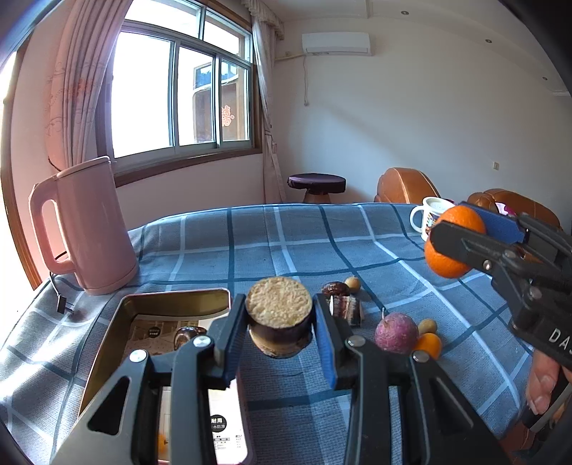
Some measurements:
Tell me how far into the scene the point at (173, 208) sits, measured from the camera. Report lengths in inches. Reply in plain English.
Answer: The point at (173, 208) sits 51.0 in from the camera.
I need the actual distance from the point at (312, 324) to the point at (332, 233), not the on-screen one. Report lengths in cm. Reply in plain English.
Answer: Measured point to point, the point at (312, 324) and the point at (332, 233) are 37.7 cm apart.
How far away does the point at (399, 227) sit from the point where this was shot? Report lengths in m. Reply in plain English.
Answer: From where the picture was taken, the point at (399, 227) is about 0.491 m away.
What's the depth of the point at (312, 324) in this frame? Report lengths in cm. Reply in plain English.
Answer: The camera sees the point at (312, 324) at a depth of 10.8 cm.
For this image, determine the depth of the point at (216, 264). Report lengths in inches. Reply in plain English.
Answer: The distance between the lens and the point at (216, 264) is 15.3 in.
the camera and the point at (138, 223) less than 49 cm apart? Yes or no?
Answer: no
